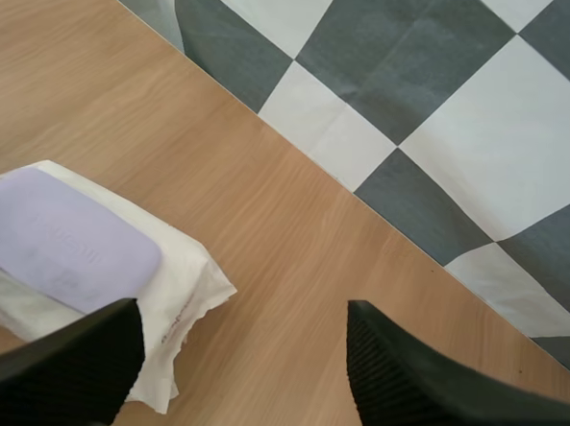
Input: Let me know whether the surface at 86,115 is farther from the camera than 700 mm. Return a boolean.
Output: false
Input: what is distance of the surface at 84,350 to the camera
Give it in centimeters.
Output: 8.4 cm
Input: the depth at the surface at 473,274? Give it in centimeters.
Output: 47.2 cm
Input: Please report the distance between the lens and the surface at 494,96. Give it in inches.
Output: 13.8 in
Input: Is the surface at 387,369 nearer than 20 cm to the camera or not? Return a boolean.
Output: true
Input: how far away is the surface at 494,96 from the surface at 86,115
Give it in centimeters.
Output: 39.8 cm
